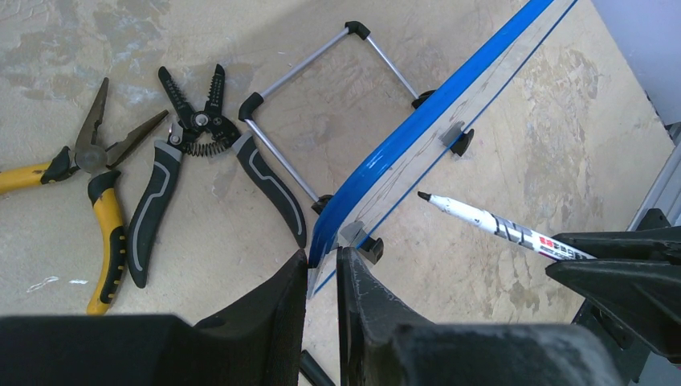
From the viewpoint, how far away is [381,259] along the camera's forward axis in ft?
1.05

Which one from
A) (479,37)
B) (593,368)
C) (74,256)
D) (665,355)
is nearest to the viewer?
(593,368)

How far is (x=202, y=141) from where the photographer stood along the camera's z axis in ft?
0.88

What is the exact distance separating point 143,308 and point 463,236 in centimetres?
29.3

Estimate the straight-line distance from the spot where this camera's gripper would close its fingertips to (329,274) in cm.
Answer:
15.5

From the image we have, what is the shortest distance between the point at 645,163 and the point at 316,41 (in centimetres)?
51.1

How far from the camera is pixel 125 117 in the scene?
252 mm

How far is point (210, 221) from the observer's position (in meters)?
0.27

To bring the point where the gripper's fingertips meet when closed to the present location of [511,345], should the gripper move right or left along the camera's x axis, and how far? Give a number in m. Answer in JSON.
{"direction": "right", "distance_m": 0.024}

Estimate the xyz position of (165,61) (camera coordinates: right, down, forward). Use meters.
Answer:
(-0.141, -0.105, 0.267)

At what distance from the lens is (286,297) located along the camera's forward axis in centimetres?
9.3

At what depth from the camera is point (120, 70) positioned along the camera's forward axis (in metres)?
0.25

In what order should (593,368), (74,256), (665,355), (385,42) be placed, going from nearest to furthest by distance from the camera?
(593,368) < (665,355) < (74,256) < (385,42)

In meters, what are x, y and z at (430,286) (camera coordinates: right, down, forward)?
(0.083, 0.088, 0.336)

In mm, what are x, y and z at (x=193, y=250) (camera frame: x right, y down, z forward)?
(-115, 41, 260)

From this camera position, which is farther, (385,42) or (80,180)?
(385,42)

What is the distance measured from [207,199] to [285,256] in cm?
7.6

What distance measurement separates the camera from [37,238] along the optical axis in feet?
0.74

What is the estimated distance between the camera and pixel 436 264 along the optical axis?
34.1 centimetres

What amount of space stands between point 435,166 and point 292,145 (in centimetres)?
15.0

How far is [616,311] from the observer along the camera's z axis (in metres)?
0.18

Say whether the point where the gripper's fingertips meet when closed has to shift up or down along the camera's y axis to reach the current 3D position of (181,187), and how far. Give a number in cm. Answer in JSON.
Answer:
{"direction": "up", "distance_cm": 3.1}

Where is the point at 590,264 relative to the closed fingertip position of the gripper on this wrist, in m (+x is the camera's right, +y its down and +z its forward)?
(0.130, 0.010, 0.021)

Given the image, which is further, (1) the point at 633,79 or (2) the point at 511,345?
(1) the point at 633,79

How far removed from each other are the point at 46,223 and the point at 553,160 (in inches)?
19.78

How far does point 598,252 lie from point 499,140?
9.29 inches

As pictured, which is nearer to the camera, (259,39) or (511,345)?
(511,345)
